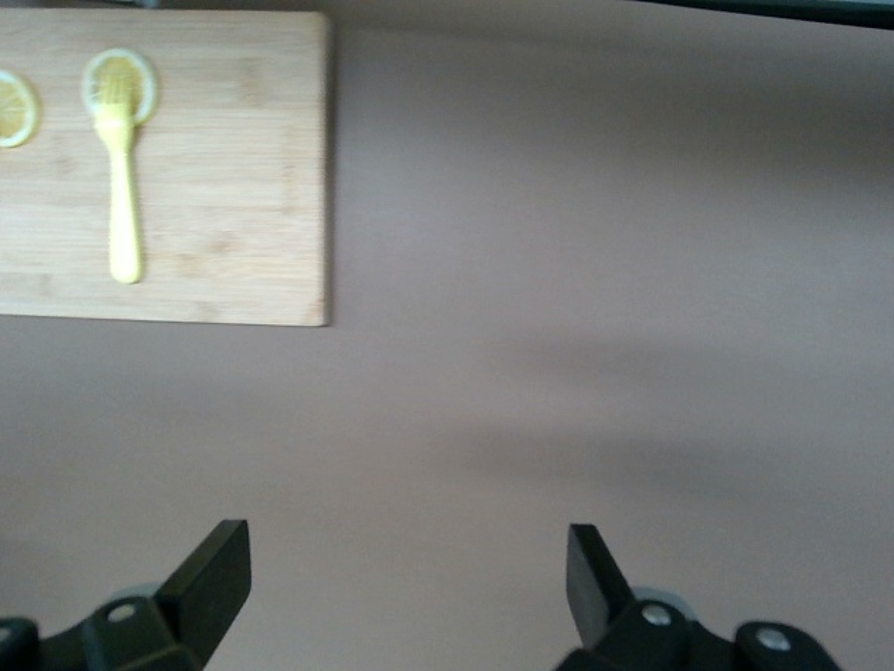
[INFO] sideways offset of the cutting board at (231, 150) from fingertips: Left by 15.9 centimeters.
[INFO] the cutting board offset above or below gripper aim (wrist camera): Up by 17.6 centimeters.
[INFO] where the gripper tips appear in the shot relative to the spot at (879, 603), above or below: Above.
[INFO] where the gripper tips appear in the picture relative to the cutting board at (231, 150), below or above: Below.
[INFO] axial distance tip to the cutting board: 28.3 centimeters.
